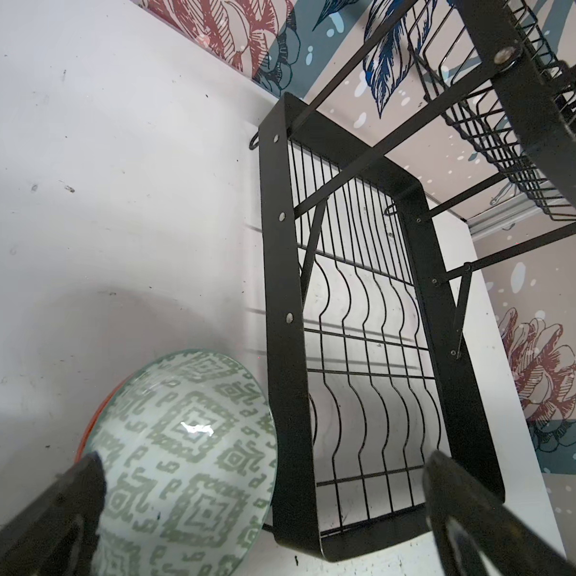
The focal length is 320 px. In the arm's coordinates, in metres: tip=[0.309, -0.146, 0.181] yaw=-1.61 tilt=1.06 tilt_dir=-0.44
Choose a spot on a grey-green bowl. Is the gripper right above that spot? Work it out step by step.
Grey-green bowl: pixel (192, 463)
Going straight down, the gripper lands at: (127, 462)
Error right in the image ≈ 0.044 m
Error up in the image ≈ -0.001 m
Image right, in the arm's axes = (cos(yaw), sin(yaw)) = (cos(-1.61), sin(-1.61)) = (-0.039, -0.999)
Image up, in the arm's axes = (-sin(yaw), cos(yaw)) = (0.999, -0.039)
Move = error right × image right + error up × image up = 0.044 × (-0.039, -0.999) + (-0.001) × (0.999, -0.039) = (-0.003, -0.044) m
New position = tip + move = (0.309, -0.146) + (-0.003, -0.044) = (0.306, -0.190) m
Length of the move = √((-0.003)² + (-0.044)²) = 0.044 m
Lined up (within 0.02 m)? 0.044 ≥ 0.02, so no
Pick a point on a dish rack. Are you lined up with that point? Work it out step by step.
Dish rack: pixel (282, 279)
Going straight down, the gripper lands at: (127, 462)
Error right in the image ≈ 0.104 m
Error up in the image ≈ 0.135 m
Image right, in the arm's axes = (cos(yaw), sin(yaw)) = (cos(-1.61), sin(-1.61)) = (-0.039, -0.999)
Image up, in the arm's axes = (-sin(yaw), cos(yaw)) = (0.999, -0.039)
Move = error right × image right + error up × image up = 0.104 × (-0.039, -0.999) + 0.135 × (0.999, -0.039) = (0.131, -0.109) m
New position = tip + move = (0.309, -0.146) + (0.131, -0.109) = (0.440, -0.255) m
Length of the move = √(0.131² + (-0.109)²) = 0.170 m
Lined up (within 0.02 m)? 0.170 ≥ 0.02, so no
